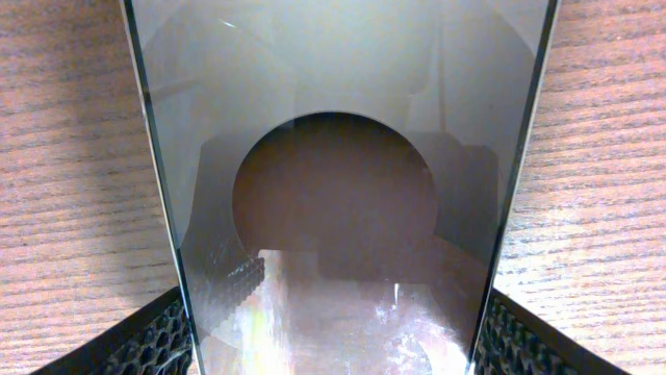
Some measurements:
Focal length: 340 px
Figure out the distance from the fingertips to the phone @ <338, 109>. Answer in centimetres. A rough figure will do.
6 cm
